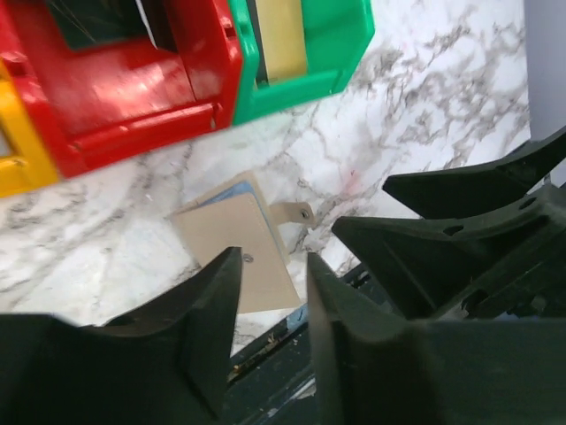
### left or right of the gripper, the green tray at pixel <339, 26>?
right

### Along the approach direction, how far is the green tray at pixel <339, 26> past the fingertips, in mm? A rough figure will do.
222

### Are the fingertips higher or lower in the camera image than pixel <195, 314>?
higher

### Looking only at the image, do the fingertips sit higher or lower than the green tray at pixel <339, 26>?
lower

